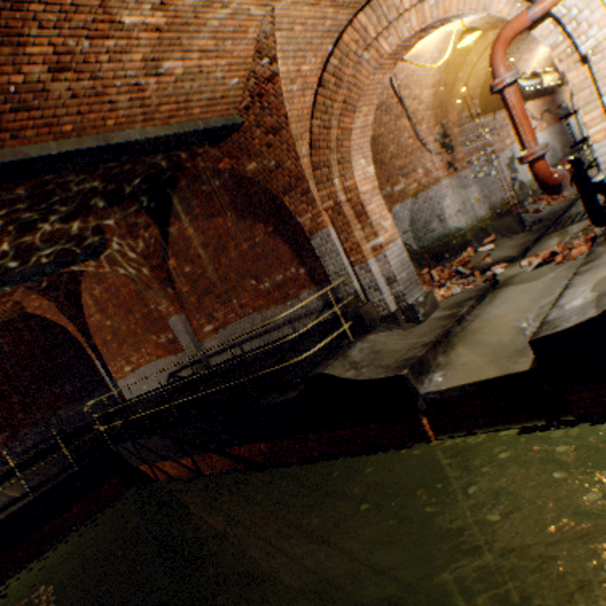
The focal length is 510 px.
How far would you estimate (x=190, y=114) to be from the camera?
771 centimetres

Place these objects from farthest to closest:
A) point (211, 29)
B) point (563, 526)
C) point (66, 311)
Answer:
point (66, 311), point (563, 526), point (211, 29)

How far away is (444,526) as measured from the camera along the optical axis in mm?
7759

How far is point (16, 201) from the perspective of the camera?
25.8ft

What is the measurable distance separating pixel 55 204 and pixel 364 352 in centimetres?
589

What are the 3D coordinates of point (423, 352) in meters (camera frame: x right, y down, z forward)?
(1.74, 0.80, 7.80)

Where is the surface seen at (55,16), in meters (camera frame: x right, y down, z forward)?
(-2.19, -2.45, 4.75)

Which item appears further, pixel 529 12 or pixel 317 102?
pixel 317 102

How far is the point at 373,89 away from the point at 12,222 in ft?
20.8

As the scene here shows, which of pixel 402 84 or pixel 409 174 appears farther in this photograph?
pixel 409 174

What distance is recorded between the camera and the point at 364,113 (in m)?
9.26

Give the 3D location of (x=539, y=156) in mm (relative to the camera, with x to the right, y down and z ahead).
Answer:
(3060, -1828, 7595)

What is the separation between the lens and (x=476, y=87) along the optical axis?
16.0m

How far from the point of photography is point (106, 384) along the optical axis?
15.8 metres

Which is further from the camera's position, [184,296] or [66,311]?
[66,311]

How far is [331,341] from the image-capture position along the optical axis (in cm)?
1008

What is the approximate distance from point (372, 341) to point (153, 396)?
27.5 ft

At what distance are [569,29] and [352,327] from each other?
193 inches

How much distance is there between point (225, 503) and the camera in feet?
35.5

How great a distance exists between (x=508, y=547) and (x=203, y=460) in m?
6.15

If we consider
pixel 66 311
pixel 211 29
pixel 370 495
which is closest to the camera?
pixel 211 29

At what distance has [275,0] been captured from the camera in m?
6.82

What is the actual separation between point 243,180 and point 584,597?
8.97m
